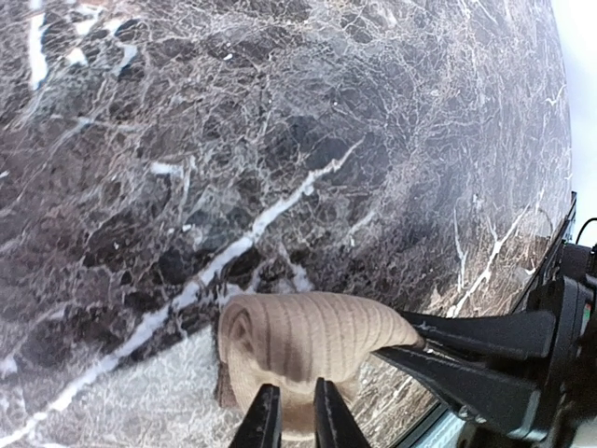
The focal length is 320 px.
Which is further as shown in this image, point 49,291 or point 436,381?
point 436,381

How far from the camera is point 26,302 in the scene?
80 mm

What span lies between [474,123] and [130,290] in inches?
9.09

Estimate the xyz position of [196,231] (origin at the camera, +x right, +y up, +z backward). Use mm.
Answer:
(-33, -2, -109)

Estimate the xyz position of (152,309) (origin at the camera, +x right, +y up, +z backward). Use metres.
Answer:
(-0.050, -0.030, -0.105)

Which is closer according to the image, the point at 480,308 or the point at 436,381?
the point at 436,381

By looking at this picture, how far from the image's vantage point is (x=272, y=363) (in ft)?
0.338

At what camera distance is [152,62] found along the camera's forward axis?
9.0 cm

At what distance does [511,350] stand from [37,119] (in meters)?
0.193

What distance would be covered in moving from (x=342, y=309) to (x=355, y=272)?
1.66 inches

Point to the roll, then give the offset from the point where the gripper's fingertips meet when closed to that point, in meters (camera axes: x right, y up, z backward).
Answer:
[298,345], offset (0.000, 0.013, -0.011)

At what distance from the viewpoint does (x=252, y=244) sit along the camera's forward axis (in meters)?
0.122

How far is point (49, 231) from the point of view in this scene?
0.082m

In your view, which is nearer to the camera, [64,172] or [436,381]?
[64,172]

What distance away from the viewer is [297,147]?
0.125m

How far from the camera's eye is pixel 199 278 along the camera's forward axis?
0.113 meters

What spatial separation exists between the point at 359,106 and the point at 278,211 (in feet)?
0.204

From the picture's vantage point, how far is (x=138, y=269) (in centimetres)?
10.0
